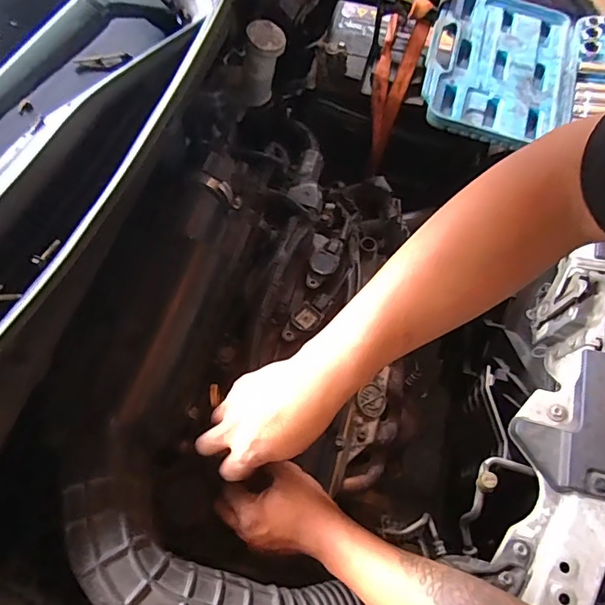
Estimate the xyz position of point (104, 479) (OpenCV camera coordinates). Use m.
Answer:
(-0.170, 0.158, 0.389)

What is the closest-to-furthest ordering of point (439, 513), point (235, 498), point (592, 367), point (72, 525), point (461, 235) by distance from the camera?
point (461, 235) < point (72, 525) < point (235, 498) < point (592, 367) < point (439, 513)

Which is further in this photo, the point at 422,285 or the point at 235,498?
the point at 235,498

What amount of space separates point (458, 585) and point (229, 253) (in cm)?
43.4

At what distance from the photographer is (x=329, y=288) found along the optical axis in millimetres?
600

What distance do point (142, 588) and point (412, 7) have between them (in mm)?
830

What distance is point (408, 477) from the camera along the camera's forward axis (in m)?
1.207

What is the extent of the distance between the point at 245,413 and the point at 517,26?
70.4 centimetres

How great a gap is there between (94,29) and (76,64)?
0.126ft

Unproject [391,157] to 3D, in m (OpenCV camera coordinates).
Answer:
(0.160, -0.241, 0.855)

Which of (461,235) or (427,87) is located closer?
(461,235)

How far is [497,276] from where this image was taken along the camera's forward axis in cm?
32.2

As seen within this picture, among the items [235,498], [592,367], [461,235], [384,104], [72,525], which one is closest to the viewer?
[461,235]

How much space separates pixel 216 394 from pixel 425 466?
0.896 m

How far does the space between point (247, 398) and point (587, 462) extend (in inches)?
14.12

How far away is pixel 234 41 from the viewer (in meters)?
0.755

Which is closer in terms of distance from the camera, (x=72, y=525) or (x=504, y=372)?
(x=72, y=525)

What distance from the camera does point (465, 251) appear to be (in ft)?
1.039

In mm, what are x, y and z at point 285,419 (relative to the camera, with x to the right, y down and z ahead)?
(-13, 97, 362)

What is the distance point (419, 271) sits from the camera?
0.332m

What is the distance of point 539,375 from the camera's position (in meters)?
0.635

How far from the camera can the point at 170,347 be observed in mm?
495

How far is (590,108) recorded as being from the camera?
2.191 ft
